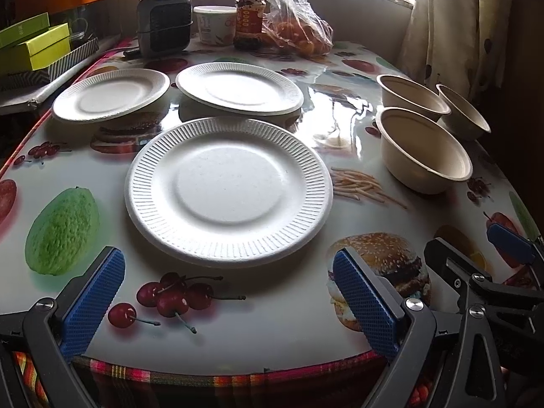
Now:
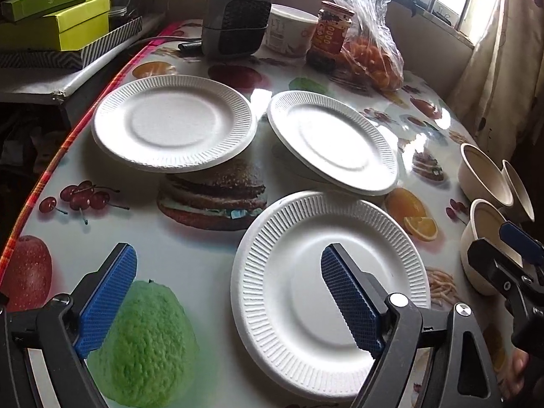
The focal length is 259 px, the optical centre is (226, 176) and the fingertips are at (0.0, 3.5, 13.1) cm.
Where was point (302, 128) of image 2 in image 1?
[208, 86]
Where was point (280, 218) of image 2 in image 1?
[169, 138]
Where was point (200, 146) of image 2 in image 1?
[124, 107]
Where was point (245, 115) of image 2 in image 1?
[160, 83]
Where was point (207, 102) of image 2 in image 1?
[136, 83]
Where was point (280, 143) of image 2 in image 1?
[190, 99]
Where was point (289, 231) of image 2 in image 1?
[178, 147]
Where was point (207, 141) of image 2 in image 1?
[130, 103]
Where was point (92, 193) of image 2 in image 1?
[49, 147]
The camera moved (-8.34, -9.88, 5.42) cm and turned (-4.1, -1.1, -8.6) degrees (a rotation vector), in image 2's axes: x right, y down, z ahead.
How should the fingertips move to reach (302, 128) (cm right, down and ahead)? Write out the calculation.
In image 1: (208, 86)
Lens distortion: small
Corrected for the turn = (208, 86) rotated by (4.1, 1.1, 8.6) degrees = (228, 63)
Shift in x = 228 - 302 = -74 px
Pixels from centre = 228 - 226 = 2 px
Depth = (focal length · move right - pixels from centre · move ahead) / shift = (259 · (-8.34) - 2 · 5.42) / (-74) = (-2160.06 - 10.84) / (-74) = -2170.9 / (-74) = 29.3 cm
Right of the camera ≈ 8.9 cm
Down from the camera ≈ -5.6 cm
From the fingertips = (right, down, depth) - fingertips = (8.9, -5.6, 29.3) - (0.0, 3.5, 13.1) = (8.9, -9.1, 16.2) cm
Would the fingertips close on that exact spot? no
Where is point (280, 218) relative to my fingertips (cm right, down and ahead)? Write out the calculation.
In image 1: (169, 138)
Lens distortion: small
Corrected for the turn = (169, 138) rotated by (4.1, 1.1, 8.6) degrees = (181, 111)
Shift in y = 111 - 218 = -107 px
Pixels from centre = 111 - 176 = -65 px
Depth = (focal length · move down - pixels from centre · move ahead) / shift = (259 · (-9.88) - (-65) · 5.42) / (-107) = (-2558.92 - (-352.3)) / (-107) = -2206.62 / (-107) = 20.6 cm
Right of the camera ≈ 4.4 cm
Down from the camera ≈ 3.5 cm
From the fingertips = (right, down, depth) - fingertips = (4.4, 3.5, 20.6) - (0.0, 3.5, 13.1) = (4.4, 0.0, 7.5) cm
Would the fingertips close on that exact spot? no
